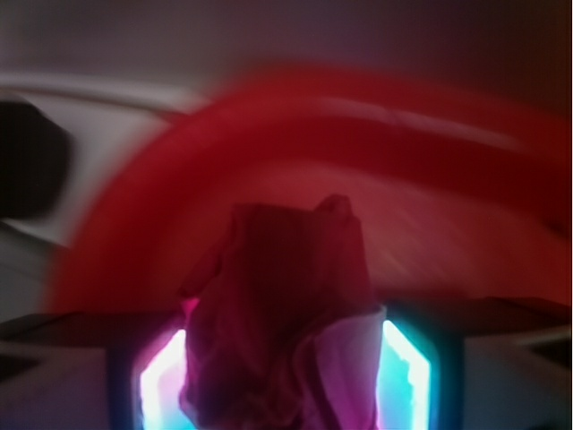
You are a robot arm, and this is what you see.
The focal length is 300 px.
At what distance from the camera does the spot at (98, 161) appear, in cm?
~8.7 centimetres

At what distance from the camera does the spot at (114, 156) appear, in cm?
~8.6 centimetres

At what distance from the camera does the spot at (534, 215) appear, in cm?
~6.8 centimetres

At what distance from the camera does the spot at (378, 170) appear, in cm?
~7.4 centimetres

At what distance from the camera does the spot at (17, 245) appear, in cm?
~8.9 centimetres

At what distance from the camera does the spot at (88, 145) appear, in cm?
~8.7 centimetres

